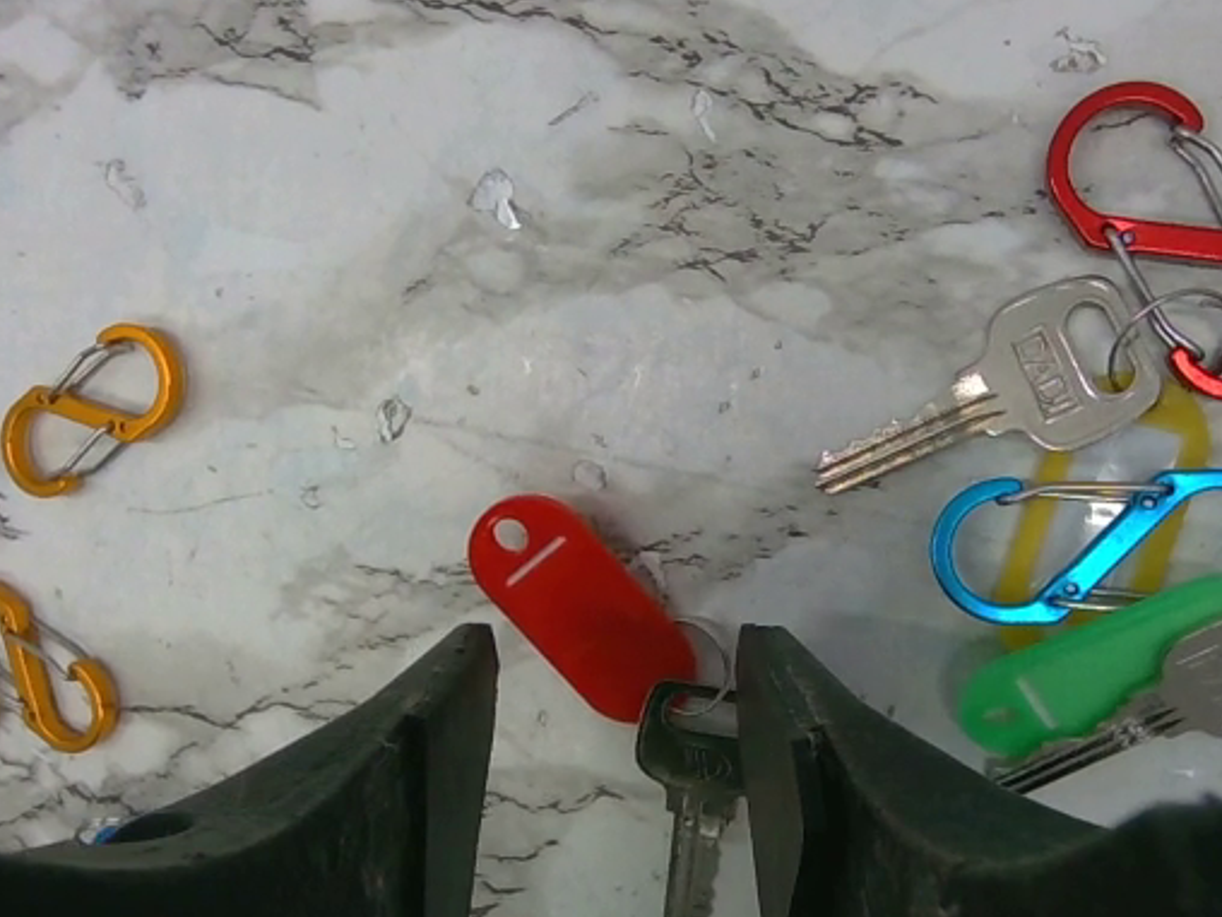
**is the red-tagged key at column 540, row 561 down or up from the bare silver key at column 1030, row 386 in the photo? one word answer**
down

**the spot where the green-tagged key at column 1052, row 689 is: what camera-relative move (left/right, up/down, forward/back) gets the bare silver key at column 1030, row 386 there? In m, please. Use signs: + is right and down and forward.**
+0.003, +0.046, -0.002

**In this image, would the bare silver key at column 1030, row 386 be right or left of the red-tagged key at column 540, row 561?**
right

